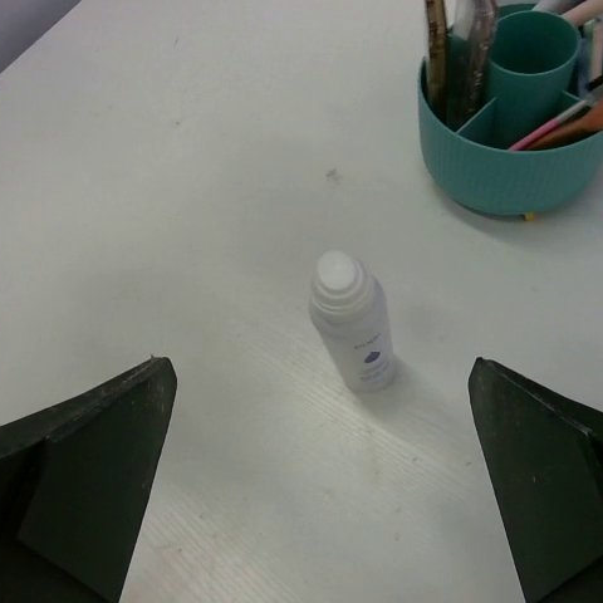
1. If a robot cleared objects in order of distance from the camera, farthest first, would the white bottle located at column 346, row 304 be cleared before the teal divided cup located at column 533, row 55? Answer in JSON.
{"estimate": "no"}
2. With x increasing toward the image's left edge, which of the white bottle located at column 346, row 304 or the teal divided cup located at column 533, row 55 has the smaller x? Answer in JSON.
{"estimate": "the teal divided cup"}
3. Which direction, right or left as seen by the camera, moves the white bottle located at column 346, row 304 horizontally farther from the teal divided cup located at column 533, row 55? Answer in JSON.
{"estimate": "left"}
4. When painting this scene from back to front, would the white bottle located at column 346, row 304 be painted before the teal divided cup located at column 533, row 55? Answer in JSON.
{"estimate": "no"}
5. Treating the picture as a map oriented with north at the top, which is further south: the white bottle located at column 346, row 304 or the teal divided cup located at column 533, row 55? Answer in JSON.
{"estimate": "the white bottle"}
